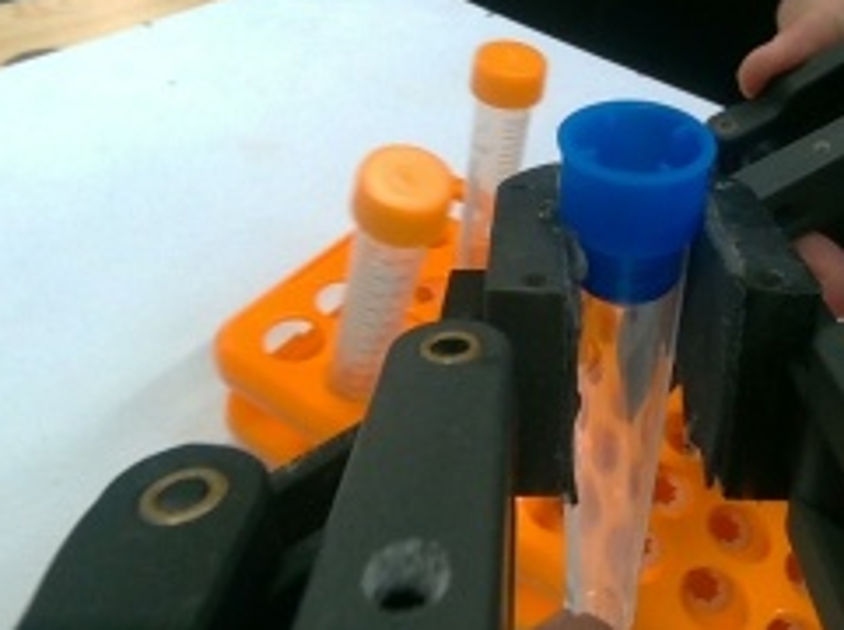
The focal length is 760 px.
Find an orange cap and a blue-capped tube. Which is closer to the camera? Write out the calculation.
Orange cap: at (509, 61), depth ≈ 21.2 cm
Blue-capped tube: at (635, 145), depth ≈ 9.7 cm
Compare the depths: 9.7 < 21.2
Closer: blue-capped tube
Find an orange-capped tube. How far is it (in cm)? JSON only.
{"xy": [400, 180], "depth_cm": 15.8}
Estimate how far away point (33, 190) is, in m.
0.317
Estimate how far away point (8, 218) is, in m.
0.301
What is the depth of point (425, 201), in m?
0.156
